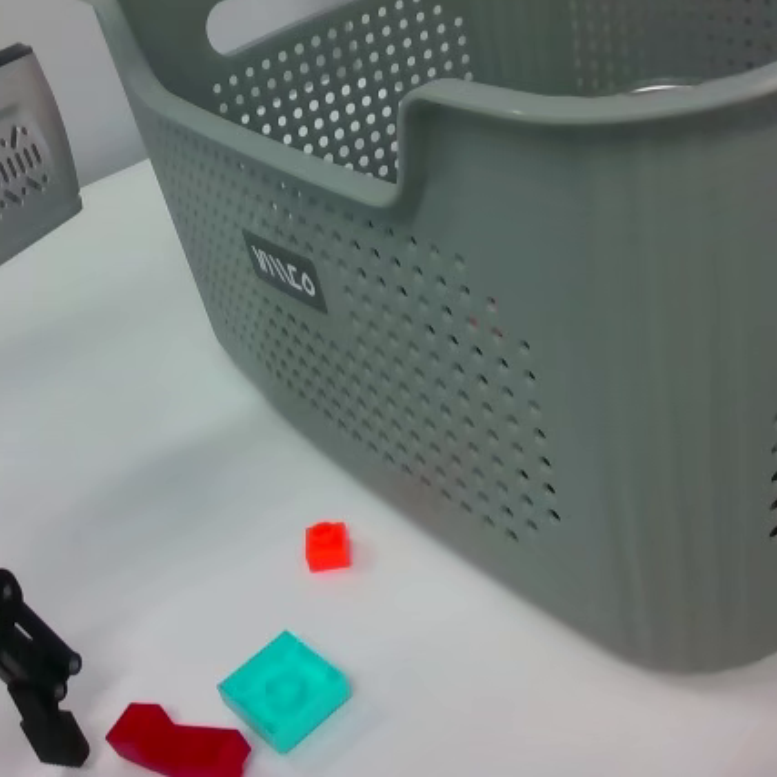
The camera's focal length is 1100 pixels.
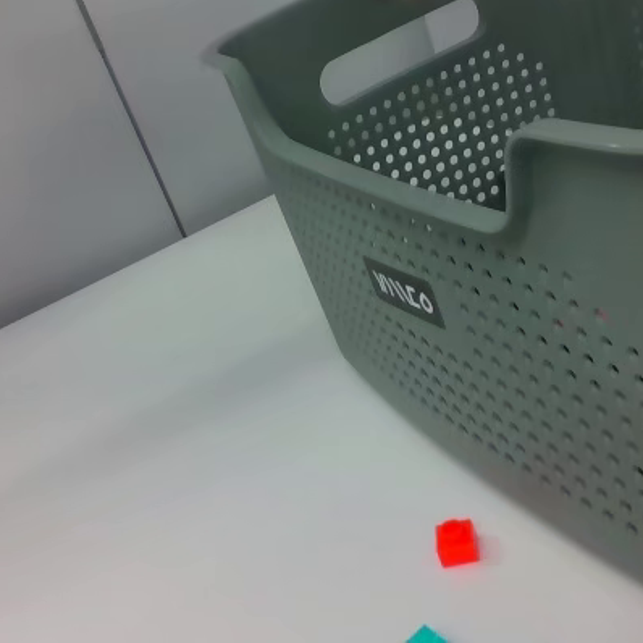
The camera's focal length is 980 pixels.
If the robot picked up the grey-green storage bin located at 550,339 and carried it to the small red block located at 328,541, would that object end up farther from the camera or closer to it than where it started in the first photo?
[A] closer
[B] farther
[B] farther
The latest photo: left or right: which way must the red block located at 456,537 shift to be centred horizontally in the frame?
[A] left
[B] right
[A] left
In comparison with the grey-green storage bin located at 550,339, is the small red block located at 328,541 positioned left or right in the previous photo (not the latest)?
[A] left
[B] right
[A] left
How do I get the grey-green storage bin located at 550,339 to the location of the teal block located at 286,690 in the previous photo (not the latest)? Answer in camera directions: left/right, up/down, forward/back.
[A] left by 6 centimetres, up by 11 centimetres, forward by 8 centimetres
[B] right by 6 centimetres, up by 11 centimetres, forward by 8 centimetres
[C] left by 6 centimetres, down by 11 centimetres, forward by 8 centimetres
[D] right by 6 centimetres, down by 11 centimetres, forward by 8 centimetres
[C] left by 6 centimetres, down by 11 centimetres, forward by 8 centimetres
